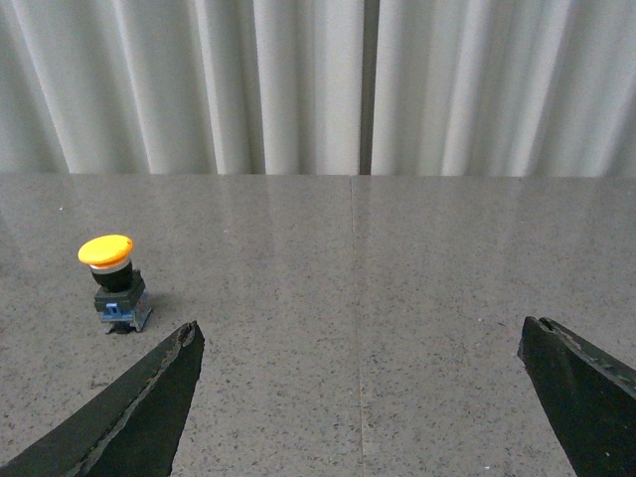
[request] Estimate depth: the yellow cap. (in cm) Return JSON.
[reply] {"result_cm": 29.5}
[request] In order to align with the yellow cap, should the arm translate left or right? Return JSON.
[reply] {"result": "left"}
